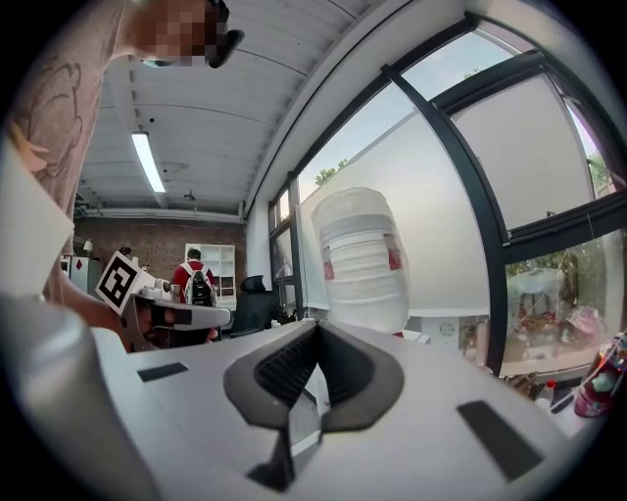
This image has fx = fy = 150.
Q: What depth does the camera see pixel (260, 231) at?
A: 8.5 feet
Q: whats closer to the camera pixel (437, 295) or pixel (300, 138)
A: pixel (437, 295)
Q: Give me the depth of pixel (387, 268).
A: 1.1 feet
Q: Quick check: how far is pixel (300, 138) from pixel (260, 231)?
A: 5.5 feet
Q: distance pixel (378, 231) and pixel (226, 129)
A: 7.1 feet
